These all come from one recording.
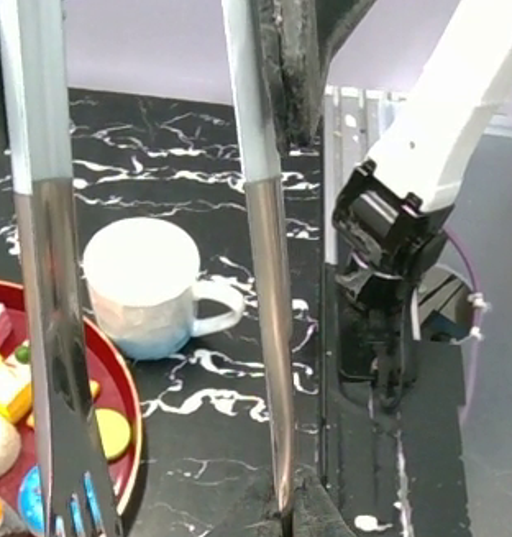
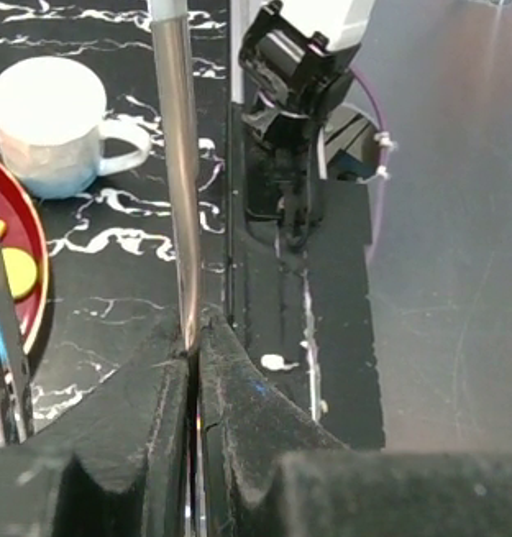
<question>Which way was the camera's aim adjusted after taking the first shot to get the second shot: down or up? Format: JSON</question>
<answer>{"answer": "down"}</answer>
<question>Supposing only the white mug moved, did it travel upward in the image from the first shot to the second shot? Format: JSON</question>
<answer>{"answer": "yes"}</answer>
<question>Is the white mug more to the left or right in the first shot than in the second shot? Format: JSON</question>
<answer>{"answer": "right"}</answer>
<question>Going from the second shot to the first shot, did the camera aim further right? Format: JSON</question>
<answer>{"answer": "no"}</answer>
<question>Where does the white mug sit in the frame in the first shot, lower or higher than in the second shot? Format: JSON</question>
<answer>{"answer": "lower"}</answer>
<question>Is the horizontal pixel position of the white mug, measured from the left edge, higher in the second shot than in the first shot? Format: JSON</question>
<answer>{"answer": "no"}</answer>
